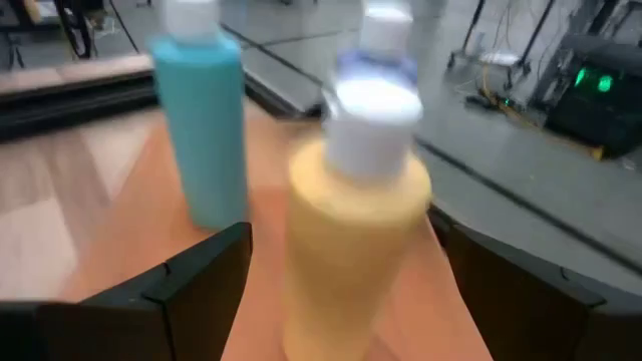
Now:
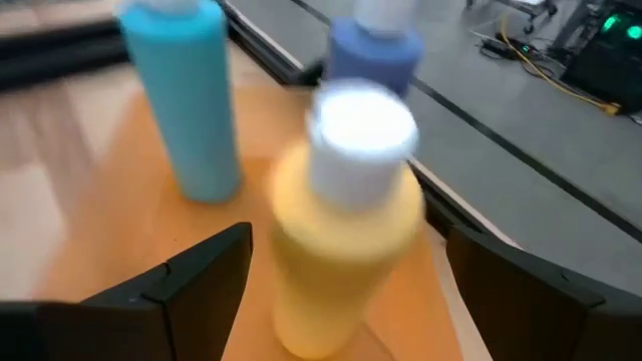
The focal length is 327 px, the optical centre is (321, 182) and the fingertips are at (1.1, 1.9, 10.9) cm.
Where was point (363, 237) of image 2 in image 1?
[380, 202]
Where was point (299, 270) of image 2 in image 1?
[315, 256]
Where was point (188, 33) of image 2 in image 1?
[210, 62]
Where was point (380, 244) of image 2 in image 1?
[394, 212]
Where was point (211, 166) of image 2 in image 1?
[223, 190]
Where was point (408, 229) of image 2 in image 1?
[417, 202]
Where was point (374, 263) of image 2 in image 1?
[392, 227]
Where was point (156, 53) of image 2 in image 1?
[181, 78]
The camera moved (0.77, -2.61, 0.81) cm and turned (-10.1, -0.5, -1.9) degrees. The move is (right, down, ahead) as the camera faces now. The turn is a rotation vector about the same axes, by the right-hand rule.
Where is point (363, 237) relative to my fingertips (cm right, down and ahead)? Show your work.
Match in image 1: (380, 202)
Lens distortion: small
With the camera's turn undone = (380, 202) rotated by (10.1, 0.5, 1.9) degrees = (383, 146)
Disparity in y = 146 − 237 = -91 px
Pixels from centre = 146 − 182 = -36 px
Depth = (focal length × move down − pixels from centre × move ahead) / disparity = (327 × (-2.61) − (-36) × 0.81) / (-91) = (-853.47 − (-29.16)) / (-91) = -824.31 / (-91) = 9.1 cm
Right of the camera = (x − centre x) × depth / focal length = (363 − 321) × 9.1 / 327 = 1.2 cm
Down from the camera = (y − centre y) × depth / focal length = (237 − 182) × 9.1 / 327 = 1.5 cm
Offset = (right, down, depth) − fingertips = (1.2, 1.5, 9.1) − (1.1, 1.9, 10.9) = (0.1, -0.4, -1.8) cm
Between the fingers? yes
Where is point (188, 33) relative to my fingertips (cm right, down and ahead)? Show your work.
Match in image 1: (210, 62)
Lens distortion: small
With the camera's turn undone = (210, 62) rotated by (10.1, 0.5, 1.9) degrees = (209, -12)
Disparity in y = -12 − 33 = -45 px
Pixels from centre = -12 − 182 = -194 px
Depth = (focal length × move down − pixels from centre × move ahead) / disparity = (327 × (-2.61) − (-194) × 0.81) / (-45) = (-853.47 − (-157.14)) / (-45) = -696.33 / (-45) = 15.5 cm
Right of the camera = (x − centre x) × depth / focal length = (188 − 321) × 15.5 / 327 = -6.3 cm
Down from the camera = (y − centre y) × depth / focal length = (33 − 182) × 15.5 / 327 = -7.1 cm
Offset = (right, down, depth) − fingertips = (-6.3, -7.1, 15.5) − (1.1, 1.9, 10.9) = (-7.4, -9.0, 4.6) cm
Between the fingers? no
